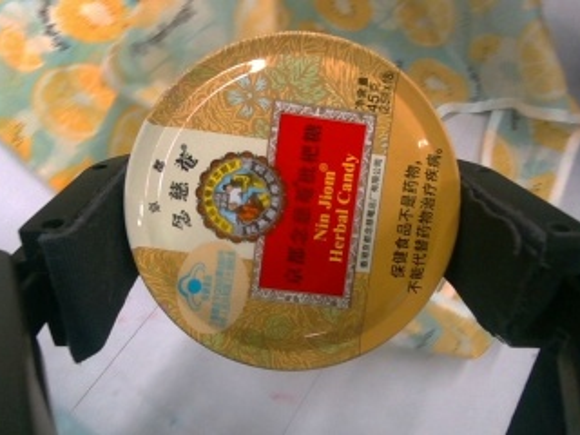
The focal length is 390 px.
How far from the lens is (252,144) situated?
0.247ft

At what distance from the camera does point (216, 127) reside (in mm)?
74

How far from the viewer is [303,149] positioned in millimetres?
77

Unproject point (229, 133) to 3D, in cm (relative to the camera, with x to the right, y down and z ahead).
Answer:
(-1.2, -1.6, 7.5)

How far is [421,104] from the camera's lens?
0.259 feet

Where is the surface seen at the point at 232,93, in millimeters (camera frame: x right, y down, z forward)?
(-11, -24, 75)

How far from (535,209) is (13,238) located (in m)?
0.227

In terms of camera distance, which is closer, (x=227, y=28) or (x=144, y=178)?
(x=144, y=178)

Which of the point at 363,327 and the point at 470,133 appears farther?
the point at 470,133

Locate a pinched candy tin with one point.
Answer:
[289,202]

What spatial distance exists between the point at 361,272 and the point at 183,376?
15.4 cm

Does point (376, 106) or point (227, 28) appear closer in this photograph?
point (376, 106)

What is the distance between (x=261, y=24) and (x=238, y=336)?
23.2 centimetres

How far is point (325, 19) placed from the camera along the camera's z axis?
0.291 meters

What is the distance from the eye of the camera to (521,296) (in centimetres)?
7.1

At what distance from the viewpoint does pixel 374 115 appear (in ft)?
0.256

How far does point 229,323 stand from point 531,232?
5.7 centimetres

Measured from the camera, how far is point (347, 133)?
7.8cm
